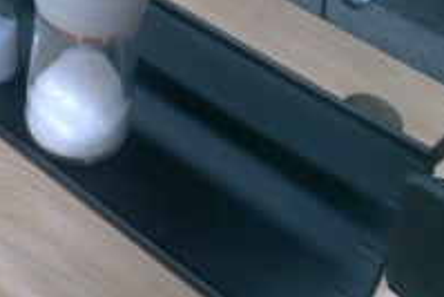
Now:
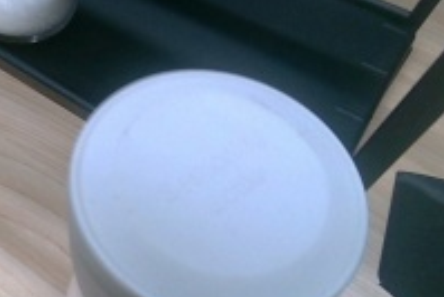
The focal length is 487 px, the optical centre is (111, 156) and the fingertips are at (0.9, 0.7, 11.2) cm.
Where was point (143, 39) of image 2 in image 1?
[185, 160]
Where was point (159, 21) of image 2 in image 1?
[200, 143]
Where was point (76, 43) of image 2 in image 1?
[125, 164]
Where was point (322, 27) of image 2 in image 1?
[348, 157]
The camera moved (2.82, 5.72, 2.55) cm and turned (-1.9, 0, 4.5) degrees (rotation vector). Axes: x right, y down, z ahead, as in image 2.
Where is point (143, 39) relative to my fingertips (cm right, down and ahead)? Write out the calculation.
Match in image 1: (185, 160)
Lens distortion: small
Corrected for the turn = (185, 160) rotated by (1.9, 0, -4.5) degrees = (184, 138)
Shift in y = 138 - 39 = 99 px
Pixels from centre = 138 - 156 = -18 px
Depth = (focal length * move down - pixels from centre * move ahead) / shift = (487 * 5.72 - (-18) * 2.55) / 99 = (2785.64 - (-45.9)) / 99 = 2831.54 / 99 = 28.6 cm
Right of the camera = (x - centre x) * depth / focal length = (143 - 111) * 28.6 / 487 = 1.9 cm
Down from the camera = (y - centre y) * depth / focal length = (39 - 156) * 28.6 / 487 = -6.9 cm
Offset = (right, down, depth) - fingertips = (1.9, -6.9, 28.6) - (0.9, 0.7, 11.2) = (1.0, -7.6, 17.4) cm
Between the fingers? no
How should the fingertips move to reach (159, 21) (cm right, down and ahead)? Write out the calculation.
Match in image 1: (200, 143)
Lens distortion: small
Corrected for the turn = (200, 143) rotated by (1.9, 0, -4.5) degrees = (198, 120)
Shift in y = 120 - 21 = 99 px
Pixels from centre = 120 - 156 = -36 px
Depth = (focal length * move down - pixels from centre * move ahead) / shift = (487 * 5.72 - (-36) * 2.55) / 99 = (2785.64 - (-91.8)) / 99 = 2877.44 / 99 = 29.1 cm
Right of the camera = (x - centre x) * depth / focal length = (159 - 111) * 29.1 / 487 = 2.9 cm
Down from the camera = (y - centre y) * depth / focal length = (21 - 156) * 29.1 / 487 = -8.1 cm
Offset = (right, down, depth) - fingertips = (2.9, -8.1, 29.1) - (0.9, 0.7, 11.2) = (2.0, -8.8, 17.9) cm
Between the fingers? no
